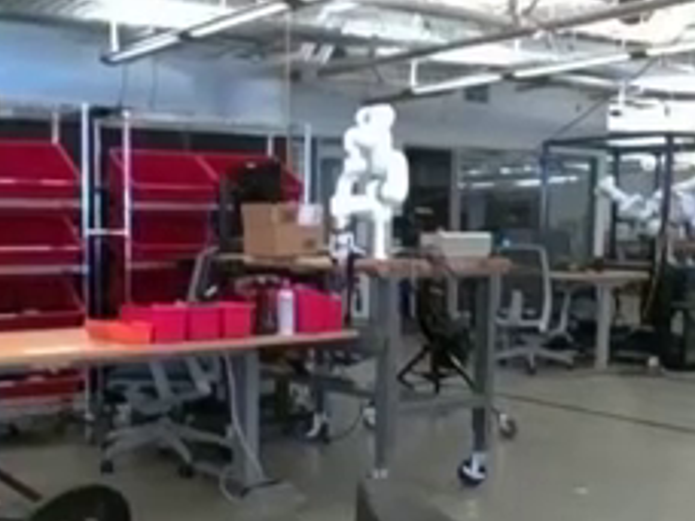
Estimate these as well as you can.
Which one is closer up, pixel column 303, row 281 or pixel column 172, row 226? pixel column 303, row 281
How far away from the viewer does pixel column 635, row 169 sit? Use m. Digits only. 6.28
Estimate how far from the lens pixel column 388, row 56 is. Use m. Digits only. 5.94
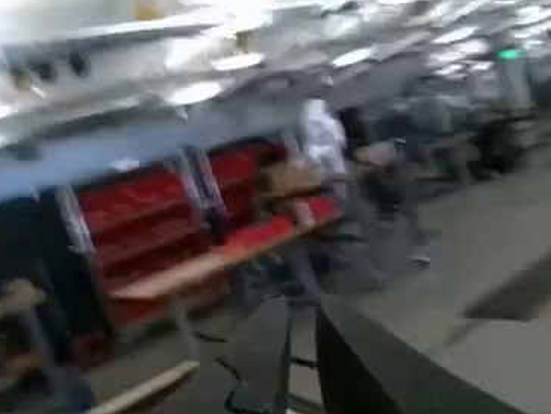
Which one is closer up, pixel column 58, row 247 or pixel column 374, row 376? pixel column 374, row 376
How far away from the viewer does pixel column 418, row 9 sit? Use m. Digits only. 5.13
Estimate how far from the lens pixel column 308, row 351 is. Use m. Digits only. 3.06
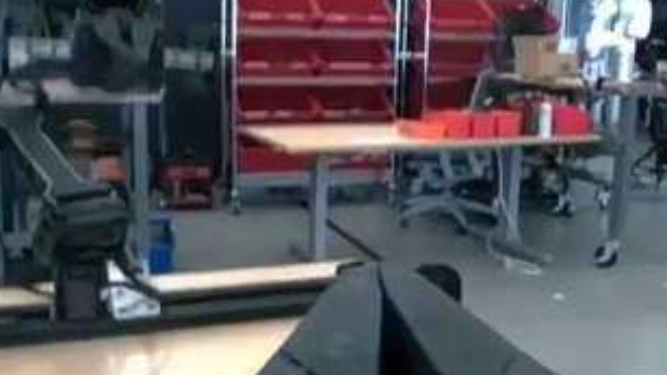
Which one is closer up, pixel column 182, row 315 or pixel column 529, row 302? pixel column 182, row 315
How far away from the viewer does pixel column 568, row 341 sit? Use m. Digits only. 2.81
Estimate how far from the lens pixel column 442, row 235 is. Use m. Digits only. 4.20
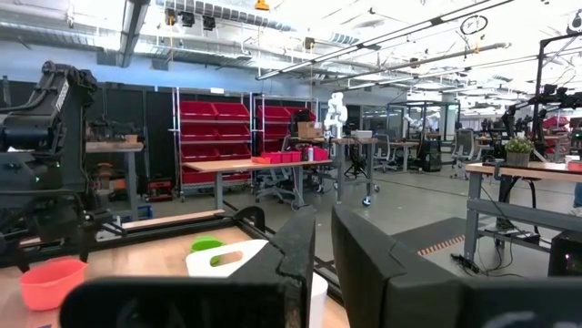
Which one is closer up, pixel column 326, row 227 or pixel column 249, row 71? pixel column 326, row 227
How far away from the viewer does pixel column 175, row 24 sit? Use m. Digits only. 4.22
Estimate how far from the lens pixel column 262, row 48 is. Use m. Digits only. 5.03
